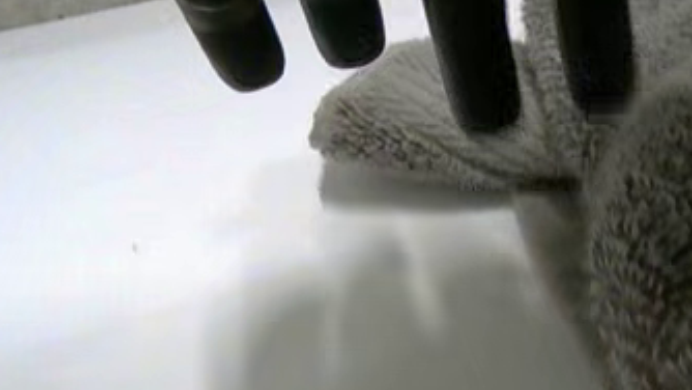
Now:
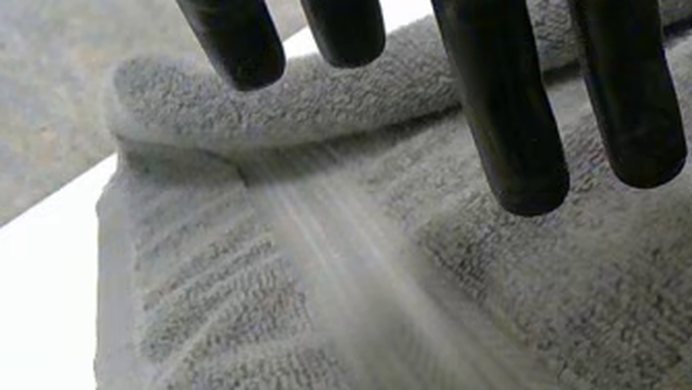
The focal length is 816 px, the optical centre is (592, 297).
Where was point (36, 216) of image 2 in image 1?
out of view
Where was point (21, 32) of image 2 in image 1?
out of view
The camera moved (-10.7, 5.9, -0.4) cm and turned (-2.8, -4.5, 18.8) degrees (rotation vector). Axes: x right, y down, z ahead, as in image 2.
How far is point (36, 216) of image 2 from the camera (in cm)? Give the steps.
In image 1: out of view, so can't triangulate
Depth by eye ≈ 56.1 cm
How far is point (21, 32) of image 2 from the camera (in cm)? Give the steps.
In image 1: out of view, so can't triangulate
Depth by eye ≈ 57.8 cm
